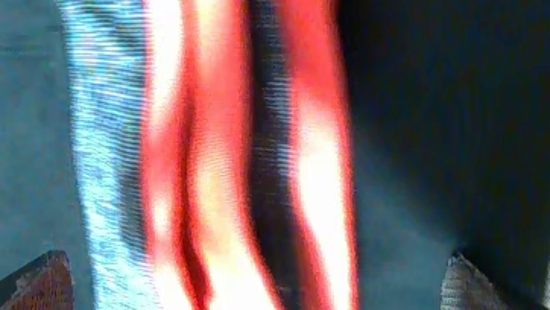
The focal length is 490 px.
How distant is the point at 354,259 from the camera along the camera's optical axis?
108 mm

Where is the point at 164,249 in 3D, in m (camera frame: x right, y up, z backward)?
(-0.024, -0.020, -0.107)

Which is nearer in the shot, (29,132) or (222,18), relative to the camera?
(222,18)

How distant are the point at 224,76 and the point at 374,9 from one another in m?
0.03

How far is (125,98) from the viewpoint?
0.11 meters

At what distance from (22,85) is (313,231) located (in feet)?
0.37

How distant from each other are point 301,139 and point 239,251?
0.088 feet

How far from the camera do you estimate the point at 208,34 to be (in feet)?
0.30

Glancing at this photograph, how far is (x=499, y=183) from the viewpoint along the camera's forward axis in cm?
9.9

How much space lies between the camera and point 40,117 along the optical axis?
155 millimetres

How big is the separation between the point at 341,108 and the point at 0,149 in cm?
13.1

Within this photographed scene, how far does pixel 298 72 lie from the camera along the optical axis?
0.296ft

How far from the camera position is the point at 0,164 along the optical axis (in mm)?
168

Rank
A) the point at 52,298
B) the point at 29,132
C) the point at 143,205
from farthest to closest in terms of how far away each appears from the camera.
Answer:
1. the point at 29,132
2. the point at 143,205
3. the point at 52,298

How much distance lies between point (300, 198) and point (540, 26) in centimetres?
5.6

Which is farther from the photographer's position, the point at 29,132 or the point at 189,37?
the point at 29,132

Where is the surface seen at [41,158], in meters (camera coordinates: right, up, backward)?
(-0.076, -0.001, -0.158)

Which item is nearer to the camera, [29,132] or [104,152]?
[104,152]

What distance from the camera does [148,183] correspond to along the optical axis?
0.11m

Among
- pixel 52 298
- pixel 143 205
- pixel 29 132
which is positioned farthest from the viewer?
pixel 29 132

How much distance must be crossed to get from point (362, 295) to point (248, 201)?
3.3 cm

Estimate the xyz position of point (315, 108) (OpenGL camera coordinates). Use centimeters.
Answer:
(0.7, 0.9, -9.2)

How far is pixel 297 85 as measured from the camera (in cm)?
9.1
